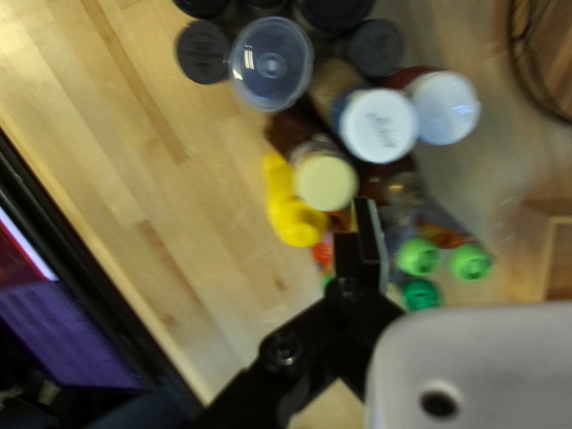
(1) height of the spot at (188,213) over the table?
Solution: 0.0 centimetres.
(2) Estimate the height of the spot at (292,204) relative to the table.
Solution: 13.4 centimetres.
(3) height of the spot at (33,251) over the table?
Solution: 1.5 centimetres.
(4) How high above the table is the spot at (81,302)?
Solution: 2.3 centimetres.
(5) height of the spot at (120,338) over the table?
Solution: 1.8 centimetres.
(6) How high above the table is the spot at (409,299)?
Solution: 15.4 centimetres.
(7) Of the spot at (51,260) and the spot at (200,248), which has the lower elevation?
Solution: The spot at (200,248).
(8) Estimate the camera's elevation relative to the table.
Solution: 44.0 centimetres.
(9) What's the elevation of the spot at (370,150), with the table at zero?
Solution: 21.2 centimetres.
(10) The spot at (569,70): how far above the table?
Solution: 2.6 centimetres.
